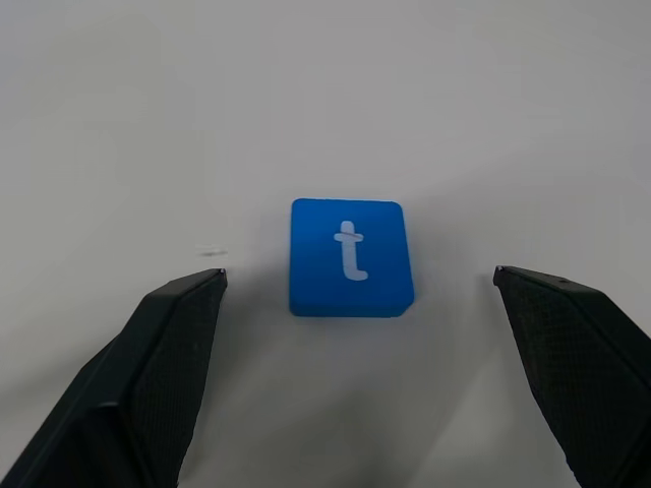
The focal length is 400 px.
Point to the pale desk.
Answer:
(202, 103)

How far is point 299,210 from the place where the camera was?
0.371 feet

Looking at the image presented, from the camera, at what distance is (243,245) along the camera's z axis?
0.393 ft

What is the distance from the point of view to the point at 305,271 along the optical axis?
0.342 feet

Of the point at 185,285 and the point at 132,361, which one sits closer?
the point at 132,361

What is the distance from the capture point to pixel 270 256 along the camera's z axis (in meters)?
0.12

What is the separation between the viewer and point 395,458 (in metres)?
0.10

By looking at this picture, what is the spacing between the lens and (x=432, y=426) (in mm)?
100

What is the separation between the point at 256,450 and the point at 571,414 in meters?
0.07

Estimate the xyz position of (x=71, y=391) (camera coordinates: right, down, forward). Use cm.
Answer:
(-3.7, 2.2, 5.9)

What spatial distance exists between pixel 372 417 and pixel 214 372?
1.61 inches

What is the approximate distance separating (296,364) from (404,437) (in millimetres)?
32

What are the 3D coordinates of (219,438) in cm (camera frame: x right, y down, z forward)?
(-2.4, 4.5, 9.2)

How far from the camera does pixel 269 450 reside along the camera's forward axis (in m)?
0.09

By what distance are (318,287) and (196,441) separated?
0.150 ft

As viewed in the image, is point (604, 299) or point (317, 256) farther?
point (317, 256)

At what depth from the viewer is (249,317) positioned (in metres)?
0.11

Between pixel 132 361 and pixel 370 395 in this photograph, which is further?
pixel 370 395
